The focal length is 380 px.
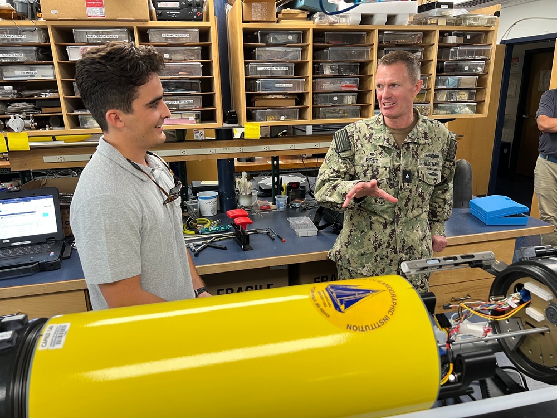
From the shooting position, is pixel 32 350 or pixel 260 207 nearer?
pixel 32 350

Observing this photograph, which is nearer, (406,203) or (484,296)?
(406,203)

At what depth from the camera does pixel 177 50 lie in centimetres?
202

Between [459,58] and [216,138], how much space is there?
1.59 m

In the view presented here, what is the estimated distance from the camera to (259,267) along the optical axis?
6.73 ft

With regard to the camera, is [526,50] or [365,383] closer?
[365,383]

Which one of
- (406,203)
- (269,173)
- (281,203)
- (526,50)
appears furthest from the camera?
(526,50)

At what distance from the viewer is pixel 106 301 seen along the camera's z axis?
3.26ft

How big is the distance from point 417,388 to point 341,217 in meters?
1.58

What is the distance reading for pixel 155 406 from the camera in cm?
55

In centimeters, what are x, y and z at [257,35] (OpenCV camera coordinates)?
(-12, -96, 210)

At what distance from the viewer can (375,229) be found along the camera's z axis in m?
1.70

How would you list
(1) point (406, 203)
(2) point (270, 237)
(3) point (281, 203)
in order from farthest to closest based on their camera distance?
1. (3) point (281, 203)
2. (2) point (270, 237)
3. (1) point (406, 203)

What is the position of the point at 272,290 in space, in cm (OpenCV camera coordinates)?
(-1, 16, 73)

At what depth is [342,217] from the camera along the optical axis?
2.17 meters

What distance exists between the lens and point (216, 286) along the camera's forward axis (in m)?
2.13

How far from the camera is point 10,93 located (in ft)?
6.22

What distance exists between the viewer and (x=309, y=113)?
7.29 ft

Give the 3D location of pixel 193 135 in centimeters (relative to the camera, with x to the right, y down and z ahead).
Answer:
(-59, -52, 264)

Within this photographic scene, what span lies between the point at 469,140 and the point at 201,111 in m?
4.00

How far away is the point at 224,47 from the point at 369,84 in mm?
935

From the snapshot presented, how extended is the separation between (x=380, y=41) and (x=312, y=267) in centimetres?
140

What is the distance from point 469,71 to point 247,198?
1647 mm
